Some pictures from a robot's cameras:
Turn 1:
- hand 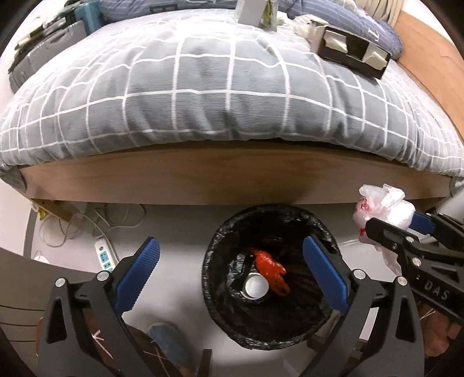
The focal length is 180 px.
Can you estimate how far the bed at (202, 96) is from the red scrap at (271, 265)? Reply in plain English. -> The red scrap at (271, 265) and the bed at (202, 96) sit about 18.5 inches from each other.
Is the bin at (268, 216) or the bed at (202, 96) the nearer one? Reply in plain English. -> For the bin at (268, 216) versus the bed at (202, 96), closer to the camera is the bed.
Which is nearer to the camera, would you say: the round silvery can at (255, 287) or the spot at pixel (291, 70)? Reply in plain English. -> Weighing the round silvery can at (255, 287) against the spot at pixel (291, 70) for camera distance, the nearer is the spot at pixel (291, 70).
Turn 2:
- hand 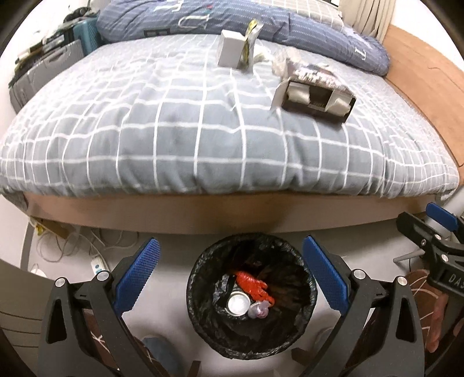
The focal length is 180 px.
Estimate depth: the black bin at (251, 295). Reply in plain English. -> The camera sees the black bin at (251, 295) at a depth of 19.2 inches.
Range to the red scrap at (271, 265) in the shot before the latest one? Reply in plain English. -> The z-distance from the camera to the red scrap at (271, 265) in the shot before the latest one is 18.5 inches.
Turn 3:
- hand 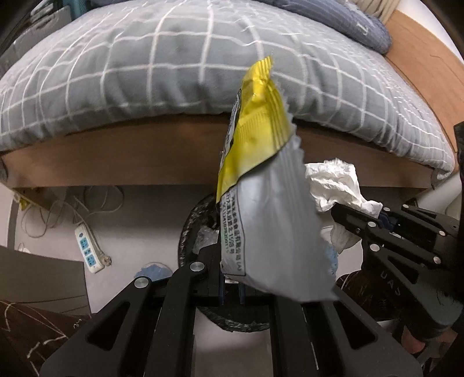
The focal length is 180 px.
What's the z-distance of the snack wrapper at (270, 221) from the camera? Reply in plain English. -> The depth of the snack wrapper at (270, 221) is 2.5 inches.
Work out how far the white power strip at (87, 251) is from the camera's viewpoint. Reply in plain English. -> The distance between the camera and the white power strip at (87, 251) comes out to 16.9 inches.
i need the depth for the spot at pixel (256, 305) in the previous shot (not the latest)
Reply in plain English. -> Along the camera's viewing axis, the spot at pixel (256, 305) in the previous shot (not the latest) is 17.8 inches out.
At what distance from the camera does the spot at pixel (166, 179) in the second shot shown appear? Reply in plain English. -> The camera sees the spot at pixel (166, 179) in the second shot shown at a depth of 7.4 inches.
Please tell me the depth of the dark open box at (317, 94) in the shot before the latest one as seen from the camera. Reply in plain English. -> Seen from the camera, the dark open box at (317, 94) in the shot before the latest one lies at a depth of 6.7 inches.
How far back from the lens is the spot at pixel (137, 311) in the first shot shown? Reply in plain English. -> The depth of the spot at pixel (137, 311) in the first shot shown is 16.9 inches.
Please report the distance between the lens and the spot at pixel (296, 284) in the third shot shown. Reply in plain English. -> The depth at the spot at pixel (296, 284) in the third shot shown is 2.2 inches.
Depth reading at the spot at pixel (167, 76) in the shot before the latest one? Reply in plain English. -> The spot at pixel (167, 76) in the shot before the latest one is at a depth of 8.8 inches.
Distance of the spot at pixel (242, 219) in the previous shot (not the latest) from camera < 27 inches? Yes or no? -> Yes.
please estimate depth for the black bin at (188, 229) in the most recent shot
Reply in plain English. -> The black bin at (188, 229) in the most recent shot has a depth from the camera of 11.9 inches.
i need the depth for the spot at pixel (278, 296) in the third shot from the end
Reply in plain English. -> Seen from the camera, the spot at pixel (278, 296) in the third shot from the end lies at a depth of 17.1 inches.
